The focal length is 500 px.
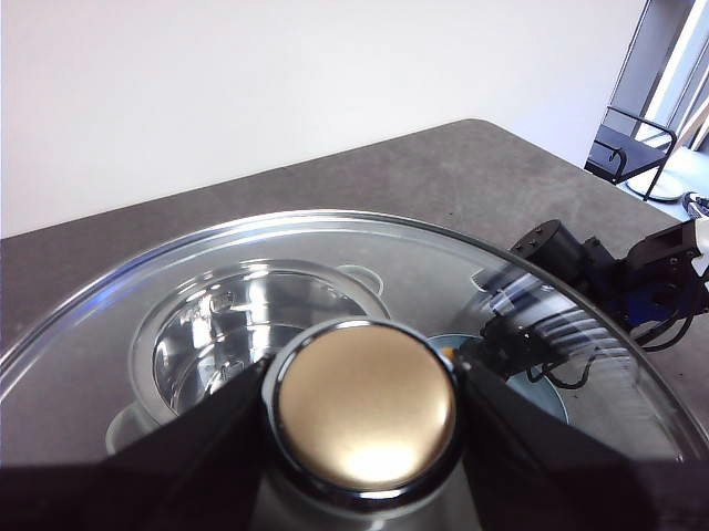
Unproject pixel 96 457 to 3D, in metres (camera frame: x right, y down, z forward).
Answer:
(-0.094, 0.068, 0.179)

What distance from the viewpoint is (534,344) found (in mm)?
217

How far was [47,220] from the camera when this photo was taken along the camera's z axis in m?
0.793

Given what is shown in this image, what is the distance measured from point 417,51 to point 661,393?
99.7 centimetres

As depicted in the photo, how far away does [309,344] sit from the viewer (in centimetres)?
11.1

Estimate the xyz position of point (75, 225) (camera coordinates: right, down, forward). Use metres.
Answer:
(-0.455, -0.065, 0.803)

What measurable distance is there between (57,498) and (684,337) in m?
0.810

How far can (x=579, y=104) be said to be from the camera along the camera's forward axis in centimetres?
156.1

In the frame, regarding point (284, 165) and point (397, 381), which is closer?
point (397, 381)

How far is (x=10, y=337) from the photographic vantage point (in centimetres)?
61.7

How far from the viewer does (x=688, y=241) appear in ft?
1.438

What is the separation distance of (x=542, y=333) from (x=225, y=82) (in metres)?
0.770

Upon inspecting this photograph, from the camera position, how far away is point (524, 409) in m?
0.097

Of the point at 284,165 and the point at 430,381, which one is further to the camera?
the point at 284,165

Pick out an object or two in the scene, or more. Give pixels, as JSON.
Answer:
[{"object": "lid", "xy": [332, 249]}]

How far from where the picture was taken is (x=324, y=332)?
0.371ft

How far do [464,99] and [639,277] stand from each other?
859 mm

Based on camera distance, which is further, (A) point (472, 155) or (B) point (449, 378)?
(A) point (472, 155)
